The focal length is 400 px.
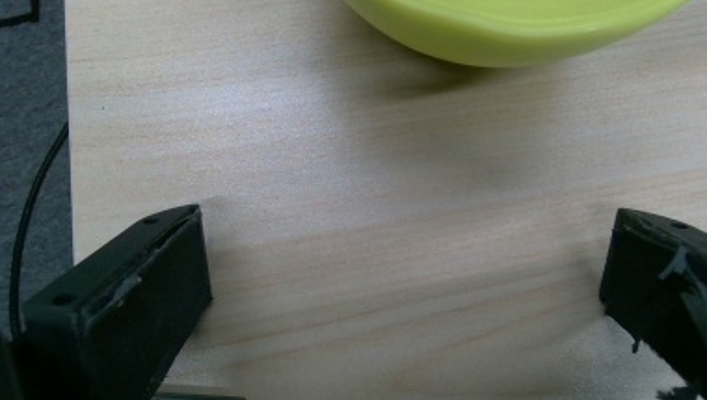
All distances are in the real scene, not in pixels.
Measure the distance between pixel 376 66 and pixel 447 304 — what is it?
64 millimetres

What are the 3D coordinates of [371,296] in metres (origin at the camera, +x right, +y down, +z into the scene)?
(0.004, 0.023, 0.096)

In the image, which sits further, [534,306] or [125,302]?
[534,306]

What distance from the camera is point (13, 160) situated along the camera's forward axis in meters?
0.774

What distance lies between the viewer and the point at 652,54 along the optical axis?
0.345 ft

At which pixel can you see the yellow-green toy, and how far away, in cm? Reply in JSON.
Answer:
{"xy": [518, 21], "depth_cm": 6.2}

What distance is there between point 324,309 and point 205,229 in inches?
1.39

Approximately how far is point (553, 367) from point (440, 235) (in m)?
0.040

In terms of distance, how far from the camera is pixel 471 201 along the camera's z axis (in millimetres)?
100

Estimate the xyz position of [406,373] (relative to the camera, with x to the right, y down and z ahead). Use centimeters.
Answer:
(1.2, 4.0, 9.3)

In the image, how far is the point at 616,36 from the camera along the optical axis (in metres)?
0.064

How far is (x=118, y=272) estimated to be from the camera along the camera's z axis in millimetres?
64

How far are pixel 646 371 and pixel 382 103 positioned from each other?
85 millimetres

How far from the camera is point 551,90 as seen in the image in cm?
10.4

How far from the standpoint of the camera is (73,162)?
0.105 m

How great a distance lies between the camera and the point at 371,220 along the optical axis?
0.326 ft

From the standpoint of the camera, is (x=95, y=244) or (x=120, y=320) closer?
(x=120, y=320)

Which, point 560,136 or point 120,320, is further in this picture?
point 560,136
